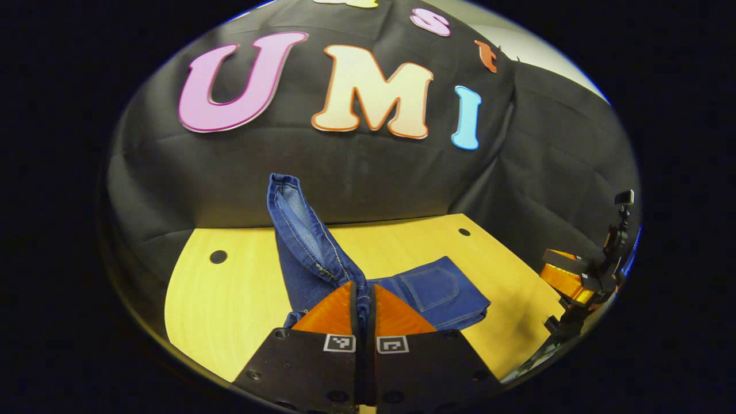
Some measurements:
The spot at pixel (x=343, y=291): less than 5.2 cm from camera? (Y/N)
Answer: N
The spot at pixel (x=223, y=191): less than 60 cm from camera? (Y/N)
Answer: Y
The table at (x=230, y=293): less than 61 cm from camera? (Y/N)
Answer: Y
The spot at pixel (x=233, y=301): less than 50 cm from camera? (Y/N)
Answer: Y
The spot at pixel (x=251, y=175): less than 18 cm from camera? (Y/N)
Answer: N
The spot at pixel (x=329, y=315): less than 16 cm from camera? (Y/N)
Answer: Y
